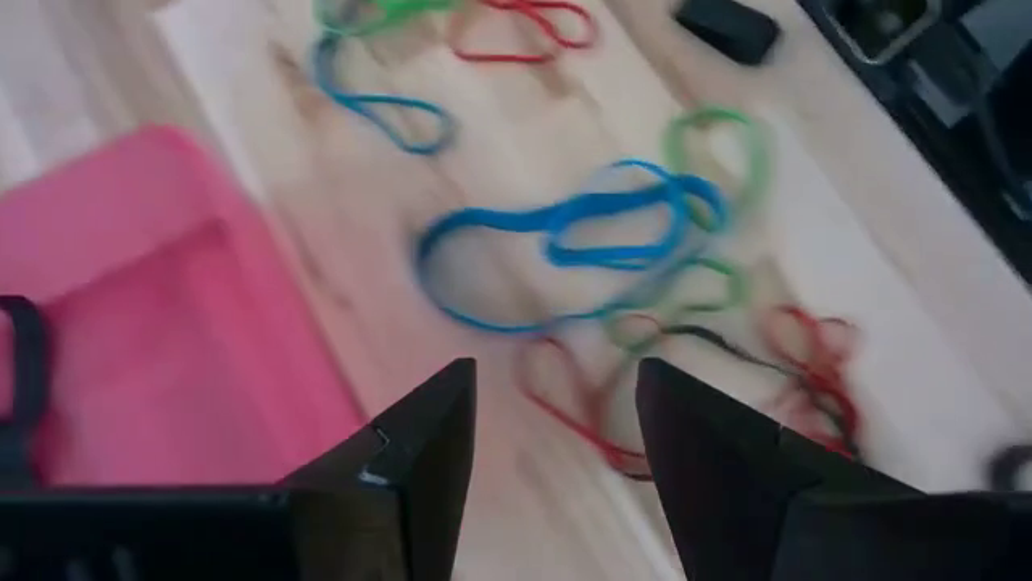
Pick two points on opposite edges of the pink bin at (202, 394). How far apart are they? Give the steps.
Actual span: about 12.3 cm
Opposite edges: (53, 378), (286, 268)
Span in pixels = sqrt((286 - 53)^2 + (378 - 268)^2) = 258 px
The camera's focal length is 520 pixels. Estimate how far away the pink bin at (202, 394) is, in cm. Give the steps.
Distance = focal length * actual span / span in pixels = 520 * 12.3 / 258 = 24.8 cm
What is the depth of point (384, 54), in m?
0.29
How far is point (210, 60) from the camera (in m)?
0.29
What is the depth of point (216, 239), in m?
0.27
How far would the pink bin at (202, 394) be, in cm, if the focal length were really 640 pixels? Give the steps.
Distance = focal length * actual span / span in pixels = 640 * 12.3 / 258 = 30.5 cm
